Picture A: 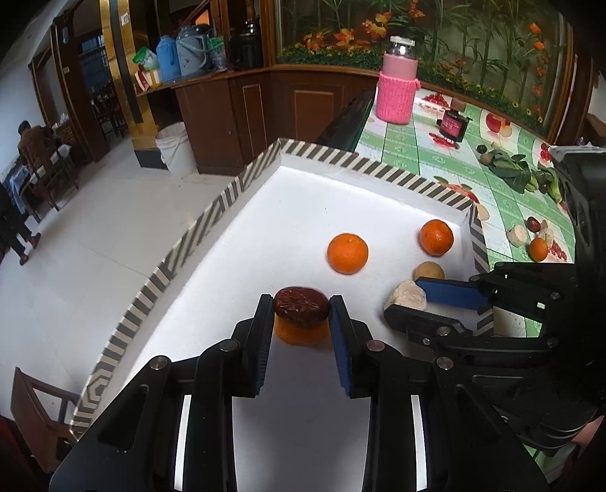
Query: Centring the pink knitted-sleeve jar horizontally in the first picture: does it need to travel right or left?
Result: Left.
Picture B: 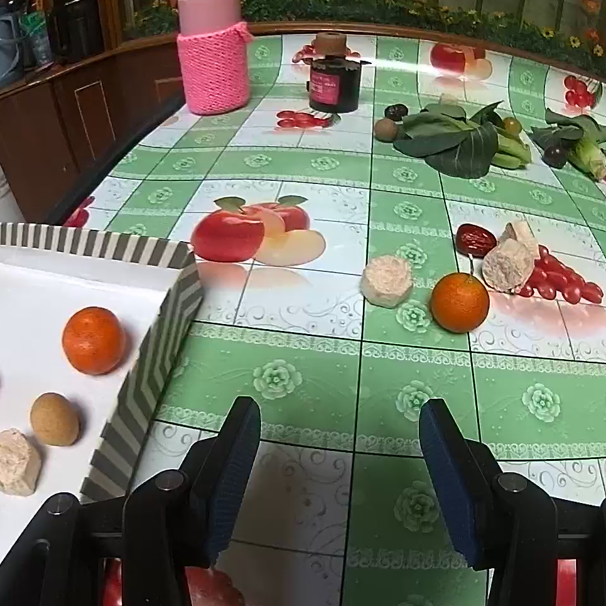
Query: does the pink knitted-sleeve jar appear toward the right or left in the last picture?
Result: Left.
